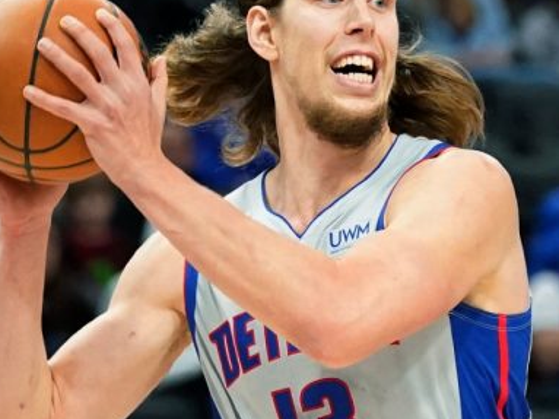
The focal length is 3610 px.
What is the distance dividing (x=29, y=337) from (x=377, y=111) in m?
0.97

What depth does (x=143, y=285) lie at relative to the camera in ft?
29.1

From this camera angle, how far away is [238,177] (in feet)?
64.3

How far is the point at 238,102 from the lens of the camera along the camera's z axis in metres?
9.60

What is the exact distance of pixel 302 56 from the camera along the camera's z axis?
8554mm

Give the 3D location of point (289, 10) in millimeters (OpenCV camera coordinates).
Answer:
(25, -477, 8664)

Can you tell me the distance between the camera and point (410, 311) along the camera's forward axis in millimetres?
7349

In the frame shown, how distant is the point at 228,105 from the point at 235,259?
267cm

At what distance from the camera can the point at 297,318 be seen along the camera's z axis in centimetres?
702

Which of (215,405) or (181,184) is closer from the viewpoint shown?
(181,184)

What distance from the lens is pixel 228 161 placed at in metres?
9.77

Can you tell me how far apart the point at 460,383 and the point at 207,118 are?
5.71ft

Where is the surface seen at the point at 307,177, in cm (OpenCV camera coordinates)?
(7, -8, 877)

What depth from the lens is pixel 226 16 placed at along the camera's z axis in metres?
9.46

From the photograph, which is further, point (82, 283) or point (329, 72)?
point (82, 283)

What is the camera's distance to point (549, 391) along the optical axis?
62.0 feet

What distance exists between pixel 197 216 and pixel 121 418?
1.90 meters

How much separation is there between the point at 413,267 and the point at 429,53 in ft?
7.18

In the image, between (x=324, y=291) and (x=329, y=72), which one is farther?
(x=329, y=72)

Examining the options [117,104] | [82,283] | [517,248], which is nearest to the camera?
[117,104]

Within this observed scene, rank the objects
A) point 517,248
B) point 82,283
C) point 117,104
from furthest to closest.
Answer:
point 82,283
point 517,248
point 117,104

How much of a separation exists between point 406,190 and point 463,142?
1.08 m

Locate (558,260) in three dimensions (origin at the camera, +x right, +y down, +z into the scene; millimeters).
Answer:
(1499, 275, 19375)
